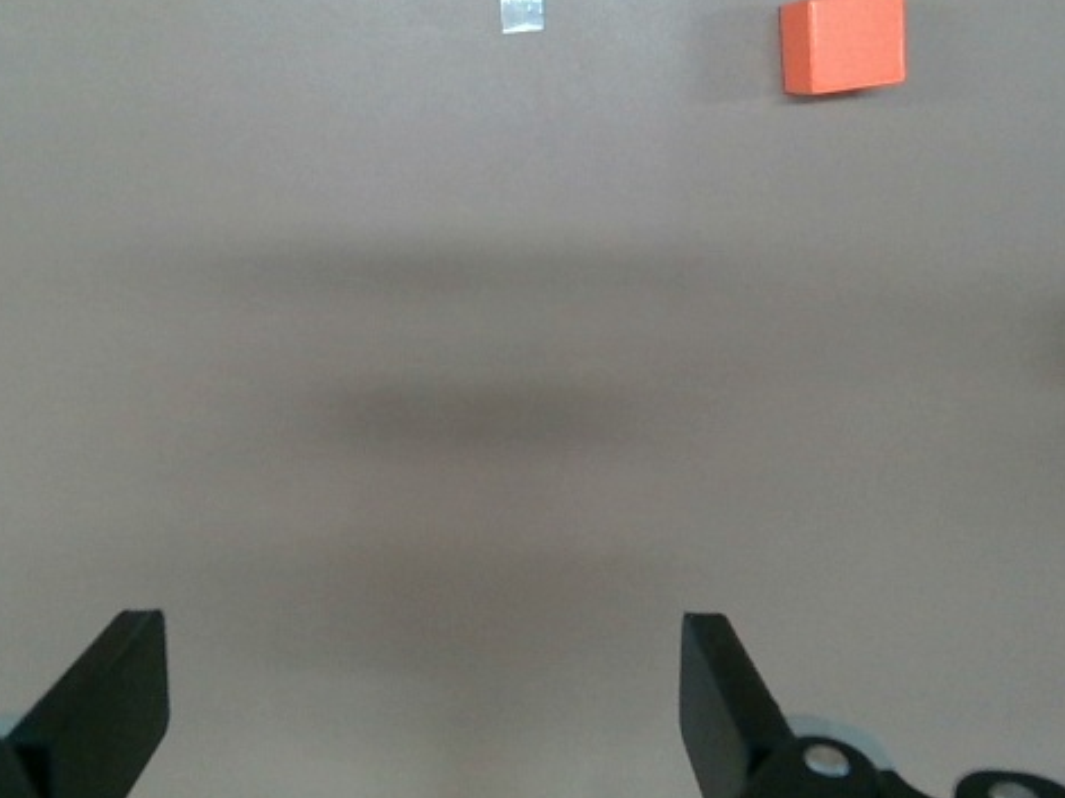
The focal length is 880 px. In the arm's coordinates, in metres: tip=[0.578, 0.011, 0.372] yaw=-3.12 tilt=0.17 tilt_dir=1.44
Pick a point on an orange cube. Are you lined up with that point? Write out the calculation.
Orange cube: at (842, 39)
Where the gripper would land: (479, 245)
Offset right in the image ≈ 0.195 m
Offset up in the image ≈ 0.116 m
Image right, in the arm's axes = (cos(yaw), sin(yaw)) = (cos(-3.12), sin(-3.12)) = (-1.000, -0.022)
Image up, in the arm's axes = (-sin(yaw), cos(yaw)) = (0.022, -1.000)
Move = offset right × image right + offset up × image up = 0.195 × (-1.000, -0.022) + 0.116 × (0.022, -1.000) = (-0.192, -0.120) m
Target = tip + move = (0.578, 0.011) + (-0.192, -0.120) = (0.386, -0.109) m
Distance to move = √((-0.192)² + (-0.120)²) = 0.226 m
Lined up (within 0.02 m)? 0.226 ≥ 0.02, so no
